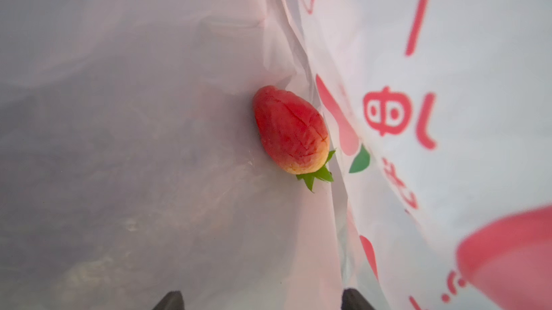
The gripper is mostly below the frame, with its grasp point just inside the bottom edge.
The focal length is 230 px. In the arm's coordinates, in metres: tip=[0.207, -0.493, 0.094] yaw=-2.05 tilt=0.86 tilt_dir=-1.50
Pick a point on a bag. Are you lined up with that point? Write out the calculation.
Bag: at (141, 152)
Spot straight below the gripper: (176, 257)
Gap right in the image ≈ -0.020 m
Gap up in the image ≈ 0.062 m
Image right, in the arm's axes = (cos(yaw), sin(yaw)) = (cos(-2.05), sin(-2.05)) = (-0.461, -0.887)
Image up, in the arm's axes = (-sin(yaw), cos(yaw)) = (0.887, -0.461)
Move = gap right × image right + gap up × image up = -0.020 × (-0.461, -0.887) + 0.062 × (0.887, -0.461) = (0.064, -0.011) m
New position = tip + move = (0.207, -0.493) + (0.064, -0.011) = (0.271, -0.504) m
Length of the move = √(0.064² + (-0.011)²) = 0.065 m
Lined up (within 0.02 m)? 0.065 ≥ 0.02, so no
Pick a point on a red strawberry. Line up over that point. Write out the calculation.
Red strawberry: at (291, 131)
Spot straight below the gripper: (176, 257)
Gap right in the image ≈ 0.066 m
Gap up in the image ≈ 0.076 m
Image right, in the arm's axes = (cos(yaw), sin(yaw)) = (cos(-2.05), sin(-2.05)) = (-0.461, -0.887)
Image up, in the arm's axes = (-sin(yaw), cos(yaw)) = (0.887, -0.461)
Move = gap right × image right + gap up × image up = 0.066 × (-0.461, -0.887) + 0.076 × (0.887, -0.461) = (0.037, -0.094) m
New position = tip + move = (0.207, -0.493) + (0.037, -0.094) = (0.244, -0.587) m
Length of the move = √(0.037² + (-0.094)²) = 0.101 m
Already lined up (within 0.02 m)? 0.101 ≥ 0.02, so no
